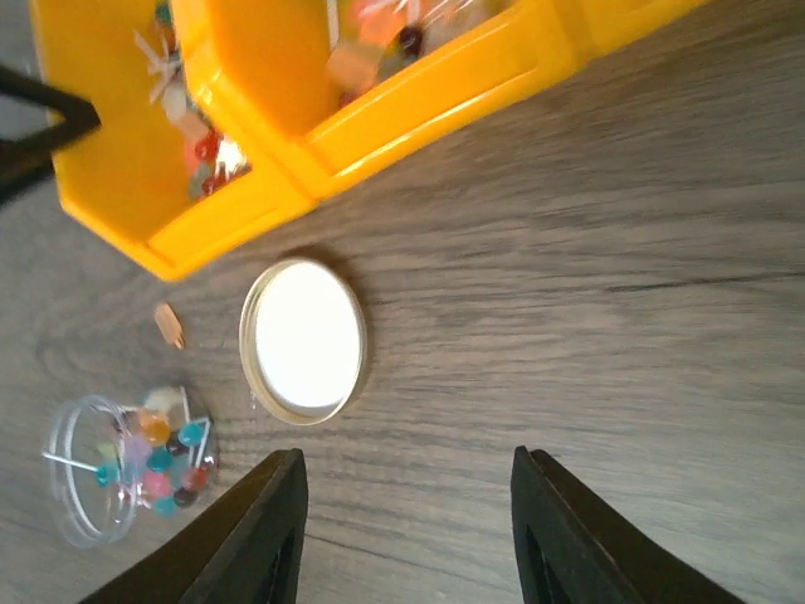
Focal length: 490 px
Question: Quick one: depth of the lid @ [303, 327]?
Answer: Roughly 0.261 metres.

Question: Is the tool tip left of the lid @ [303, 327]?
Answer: No.

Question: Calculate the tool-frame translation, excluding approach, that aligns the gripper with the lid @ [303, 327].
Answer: Left 0.055 metres, down 0.052 metres.

